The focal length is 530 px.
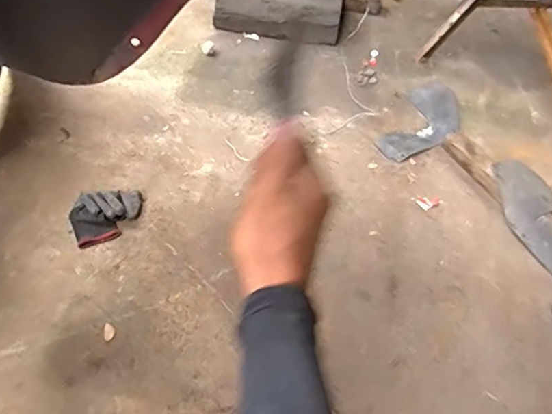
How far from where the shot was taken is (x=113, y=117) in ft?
3.959

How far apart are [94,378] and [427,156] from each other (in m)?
0.813

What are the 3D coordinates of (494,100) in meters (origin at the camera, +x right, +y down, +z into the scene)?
(0.575, -0.282, 1.357)

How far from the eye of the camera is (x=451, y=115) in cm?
127.4

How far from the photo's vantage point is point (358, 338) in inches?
36.58

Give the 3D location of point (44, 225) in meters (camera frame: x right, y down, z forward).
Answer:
(-0.439, 0.032, 1.026)

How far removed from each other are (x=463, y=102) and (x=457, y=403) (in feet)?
2.561

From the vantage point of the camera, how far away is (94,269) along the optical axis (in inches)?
38.41

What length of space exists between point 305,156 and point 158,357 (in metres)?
0.624

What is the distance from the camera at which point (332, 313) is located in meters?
0.979

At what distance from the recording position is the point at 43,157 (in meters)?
1.125

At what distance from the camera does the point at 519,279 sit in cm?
101.7

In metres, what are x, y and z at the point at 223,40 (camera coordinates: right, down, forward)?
(-0.144, -0.460, 1.432)

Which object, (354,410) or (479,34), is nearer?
(354,410)

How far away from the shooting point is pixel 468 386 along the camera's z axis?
35.08 inches

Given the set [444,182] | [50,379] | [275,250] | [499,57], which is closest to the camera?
[275,250]

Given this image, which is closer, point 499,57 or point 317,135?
point 317,135

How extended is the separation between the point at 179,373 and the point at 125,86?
0.712m

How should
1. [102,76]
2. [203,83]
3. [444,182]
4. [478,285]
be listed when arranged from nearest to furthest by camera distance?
[102,76] → [478,285] → [444,182] → [203,83]

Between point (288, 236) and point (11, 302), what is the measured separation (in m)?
0.736

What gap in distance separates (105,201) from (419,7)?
1140 mm

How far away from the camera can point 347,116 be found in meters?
1.267

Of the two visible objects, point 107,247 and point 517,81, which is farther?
point 517,81
